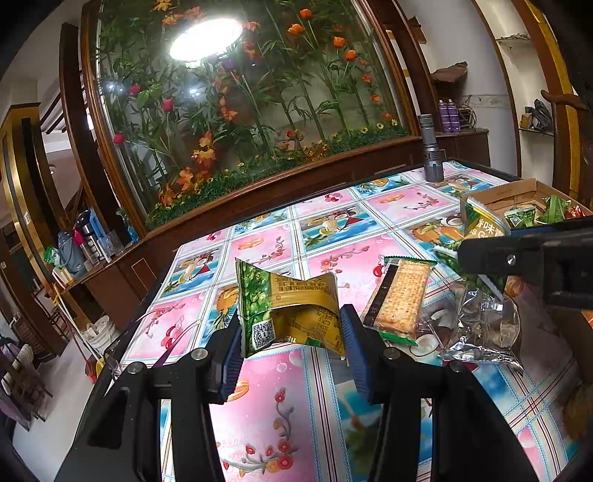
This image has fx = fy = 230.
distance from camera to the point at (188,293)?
Roughly 0.355m
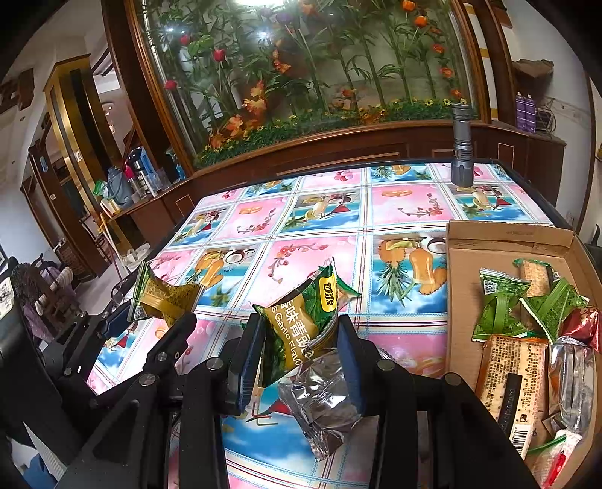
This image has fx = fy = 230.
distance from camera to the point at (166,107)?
Roughly 1.034m
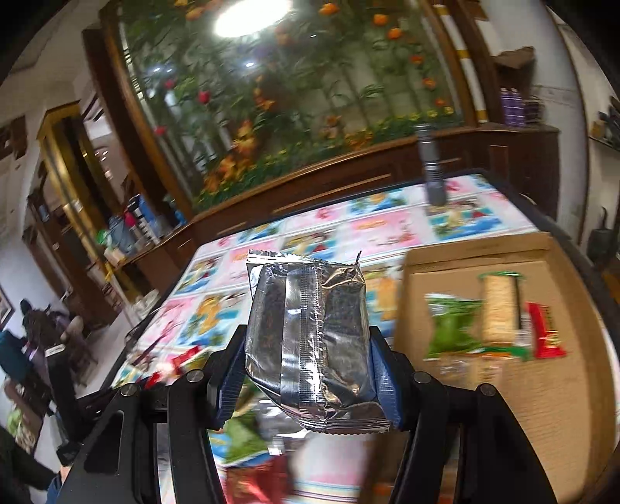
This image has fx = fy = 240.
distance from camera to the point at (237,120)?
Roughly 1.089m
